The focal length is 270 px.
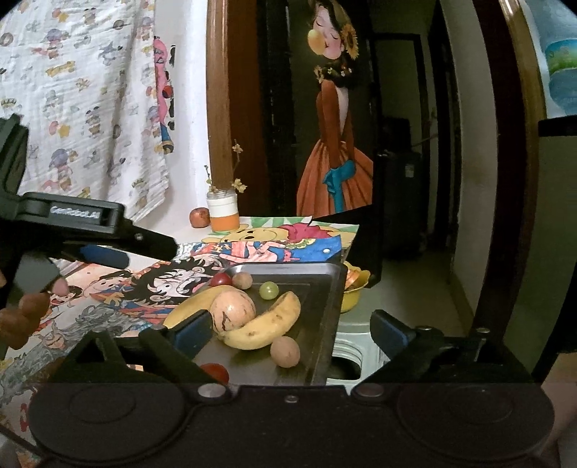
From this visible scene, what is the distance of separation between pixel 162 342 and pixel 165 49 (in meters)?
0.86

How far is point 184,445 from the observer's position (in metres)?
0.04

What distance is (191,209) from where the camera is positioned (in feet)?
2.68

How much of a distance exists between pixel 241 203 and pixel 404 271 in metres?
1.46

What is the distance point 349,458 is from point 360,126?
1459mm

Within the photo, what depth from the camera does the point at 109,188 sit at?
50.7 cm

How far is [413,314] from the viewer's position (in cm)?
137.1

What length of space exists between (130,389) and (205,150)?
32.99 inches

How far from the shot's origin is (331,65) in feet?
3.47

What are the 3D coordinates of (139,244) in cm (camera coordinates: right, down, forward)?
(-10.4, -0.3, 16.4)

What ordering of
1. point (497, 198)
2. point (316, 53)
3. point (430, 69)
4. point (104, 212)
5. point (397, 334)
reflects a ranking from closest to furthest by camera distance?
point (397, 334) < point (104, 212) < point (497, 198) < point (316, 53) < point (430, 69)

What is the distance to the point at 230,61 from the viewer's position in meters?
0.68

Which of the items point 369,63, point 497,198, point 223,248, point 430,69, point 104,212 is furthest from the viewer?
point 430,69

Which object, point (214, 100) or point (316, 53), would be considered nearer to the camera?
point (214, 100)

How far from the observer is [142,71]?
0.51 meters

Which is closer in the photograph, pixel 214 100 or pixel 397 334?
pixel 397 334

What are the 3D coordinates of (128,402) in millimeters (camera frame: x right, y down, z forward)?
(-36, 34, 45)

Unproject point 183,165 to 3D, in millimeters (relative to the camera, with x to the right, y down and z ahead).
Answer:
(-333, -260, 759)

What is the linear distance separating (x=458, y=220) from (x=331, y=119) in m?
1.02

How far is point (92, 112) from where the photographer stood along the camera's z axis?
1.315 ft

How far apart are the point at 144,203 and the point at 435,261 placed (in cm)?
208.7

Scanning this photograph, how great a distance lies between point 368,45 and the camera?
1.22 meters

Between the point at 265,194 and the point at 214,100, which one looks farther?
the point at 265,194
